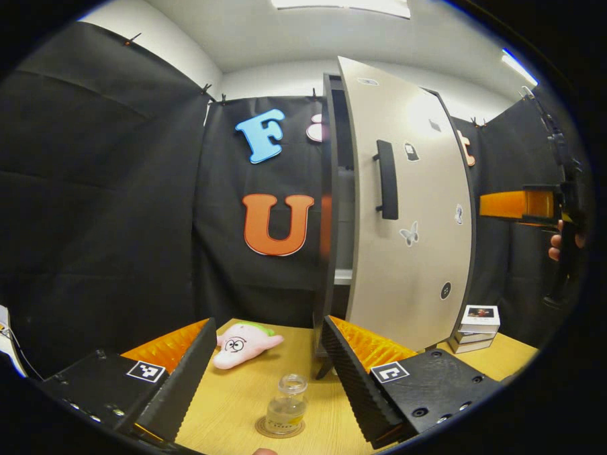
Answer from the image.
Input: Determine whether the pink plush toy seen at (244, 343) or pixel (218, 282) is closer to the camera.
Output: The pink plush toy seen at (244, 343), I think.
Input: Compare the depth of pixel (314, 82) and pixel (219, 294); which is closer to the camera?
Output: Pretty sure it's pixel (219, 294).
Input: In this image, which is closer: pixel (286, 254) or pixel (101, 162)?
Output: It's pixel (101, 162).
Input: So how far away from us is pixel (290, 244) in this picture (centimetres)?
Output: Pixel (290, 244) sits about 91.0 centimetres away.
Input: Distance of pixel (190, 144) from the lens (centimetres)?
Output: Maybe 87.8 centimetres.
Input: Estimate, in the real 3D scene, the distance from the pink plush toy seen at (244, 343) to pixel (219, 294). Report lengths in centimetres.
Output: The distance is about 49.4 centimetres.
